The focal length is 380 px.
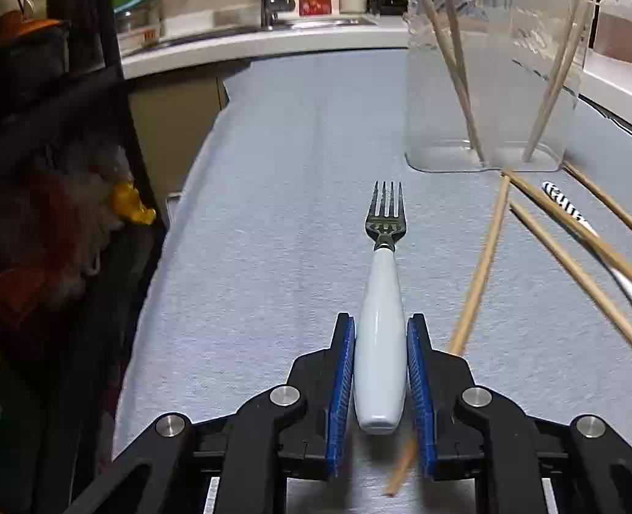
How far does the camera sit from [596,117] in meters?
0.363

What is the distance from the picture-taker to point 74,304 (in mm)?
623

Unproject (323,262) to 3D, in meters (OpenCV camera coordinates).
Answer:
(0.004, 0.003, 0.211)

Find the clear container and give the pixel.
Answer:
(494,76)

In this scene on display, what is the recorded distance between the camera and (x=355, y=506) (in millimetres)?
110

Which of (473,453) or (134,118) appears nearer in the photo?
(473,453)

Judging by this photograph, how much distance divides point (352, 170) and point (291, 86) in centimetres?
28.1

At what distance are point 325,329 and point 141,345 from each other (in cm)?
9.6

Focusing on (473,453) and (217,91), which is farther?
(217,91)

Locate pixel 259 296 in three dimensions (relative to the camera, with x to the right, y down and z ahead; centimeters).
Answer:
(-3.0, 2.1, 19.5)

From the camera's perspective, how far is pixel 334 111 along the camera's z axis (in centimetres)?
39.8

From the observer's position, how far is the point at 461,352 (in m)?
0.155

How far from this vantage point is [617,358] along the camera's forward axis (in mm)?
133

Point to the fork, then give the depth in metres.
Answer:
(381, 290), 0.157 metres

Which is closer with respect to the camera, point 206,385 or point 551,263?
point 206,385

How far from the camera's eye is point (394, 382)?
0.110 metres

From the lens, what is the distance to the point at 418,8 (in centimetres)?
20.7

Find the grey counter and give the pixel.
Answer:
[272, 212]

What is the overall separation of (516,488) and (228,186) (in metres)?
0.280
